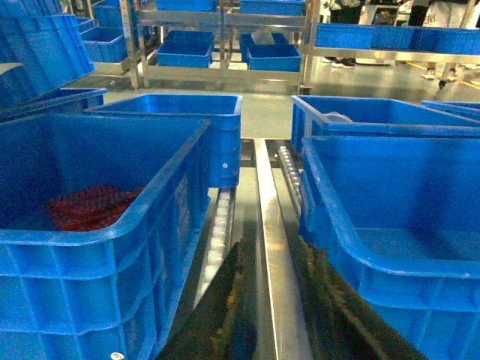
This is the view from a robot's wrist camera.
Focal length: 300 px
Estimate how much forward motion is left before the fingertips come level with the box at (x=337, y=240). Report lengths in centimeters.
8.9 centimetres more.
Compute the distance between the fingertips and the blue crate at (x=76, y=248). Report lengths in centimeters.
Around 13.5 centimetres to the blue crate at (x=76, y=248).
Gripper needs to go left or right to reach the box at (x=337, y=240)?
That's right.
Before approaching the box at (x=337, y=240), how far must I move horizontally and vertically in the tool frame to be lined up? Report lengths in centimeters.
You'd move 5.6 centimetres right and 7.0 centimetres down.
